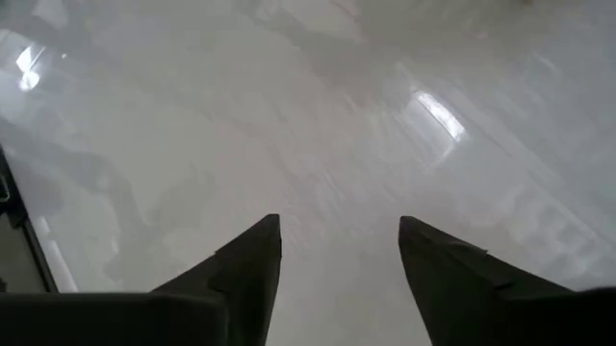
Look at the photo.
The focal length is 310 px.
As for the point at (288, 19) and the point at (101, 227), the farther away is the point at (101, 227).
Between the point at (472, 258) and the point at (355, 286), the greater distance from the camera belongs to the point at (355, 286).
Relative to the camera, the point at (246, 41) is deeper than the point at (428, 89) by 5.5 cm.
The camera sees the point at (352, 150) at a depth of 22.8 cm.
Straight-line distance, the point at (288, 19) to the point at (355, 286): 21.9 cm.
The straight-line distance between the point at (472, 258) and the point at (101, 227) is 33.8 cm.
